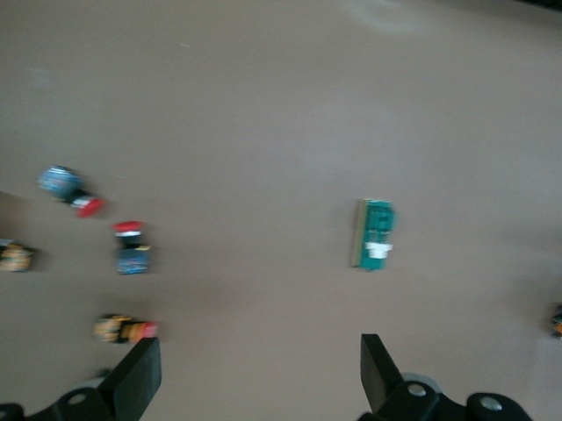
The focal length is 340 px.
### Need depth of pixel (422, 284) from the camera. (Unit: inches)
About 25.0 inches from the camera.

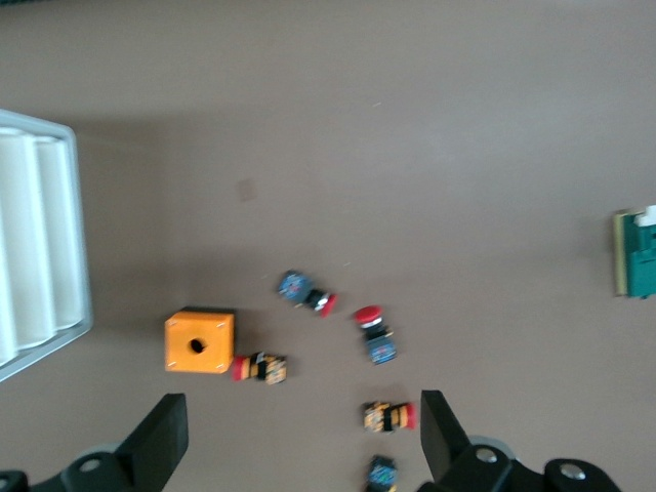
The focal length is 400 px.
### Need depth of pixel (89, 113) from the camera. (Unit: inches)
About 21.1 inches from the camera.

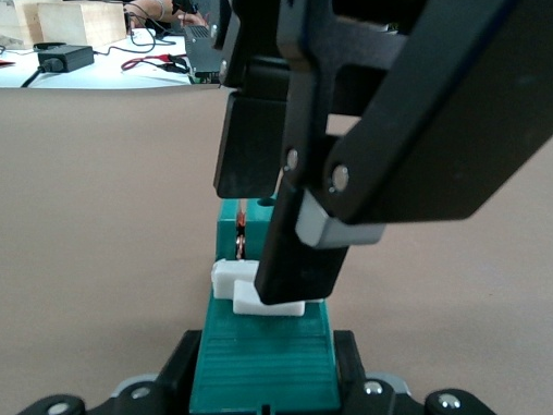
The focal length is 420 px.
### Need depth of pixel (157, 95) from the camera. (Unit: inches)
About 21.6 inches from the camera.

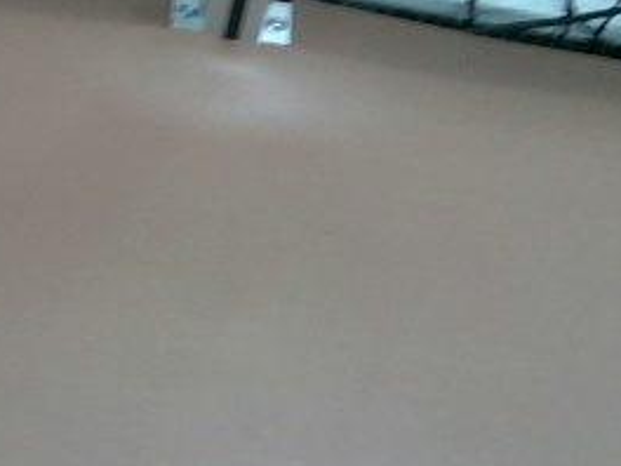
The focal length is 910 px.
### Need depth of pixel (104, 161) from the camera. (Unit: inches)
About 21.0 inches from the camera.

